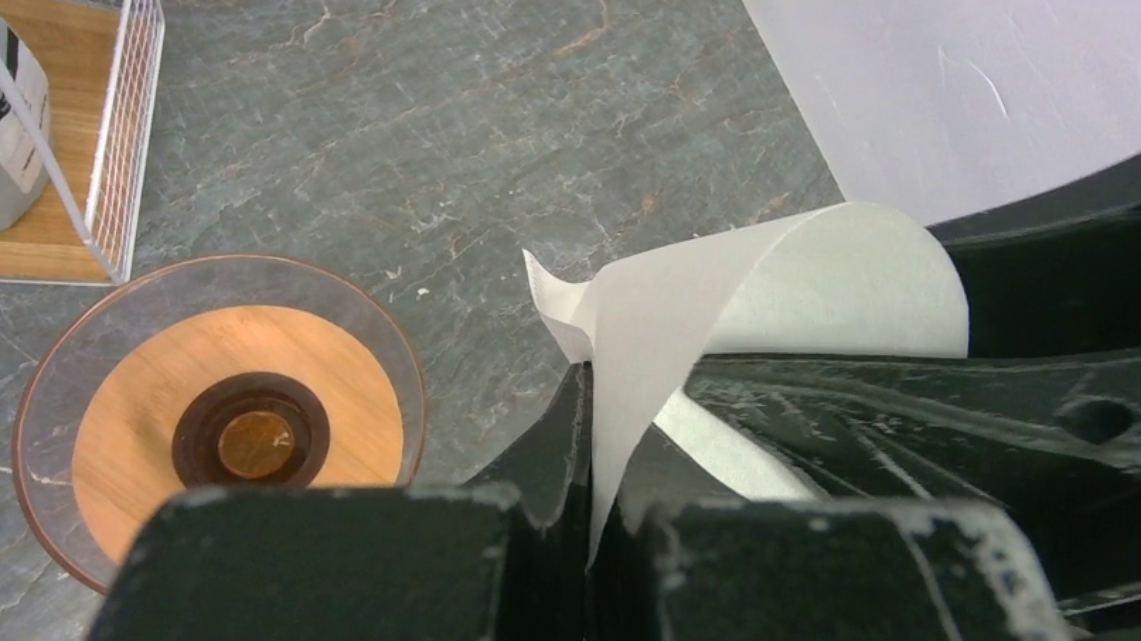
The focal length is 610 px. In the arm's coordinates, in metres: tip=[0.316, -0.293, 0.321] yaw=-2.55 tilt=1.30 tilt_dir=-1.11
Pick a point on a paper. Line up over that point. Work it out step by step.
Paper: at (786, 280)
Spot straight below the gripper: (398, 490)
Gap right in the image ≈ 0.024 m
Gap up in the image ≈ 0.014 m
Image right, in the arm's axes = (cos(yaw), sin(yaw)) = (cos(-2.55), sin(-2.55)) = (-0.830, -0.558)
Image up, in the arm's axes = (-sin(yaw), cos(yaw)) = (0.558, -0.830)
Move = gap right · image right + gap up · image up = 0.024 · (-0.830, -0.558) + 0.014 · (0.558, -0.830) = (-0.012, -0.025) m
Goal = tip + move = (0.316, -0.293) + (-0.012, -0.025) = (0.304, -0.318) m
Distance to move = √((-0.012)² + (-0.025)²) = 0.028 m
Lined up to begin with (within 0.02 m)? 0.028 ≥ 0.02, so no
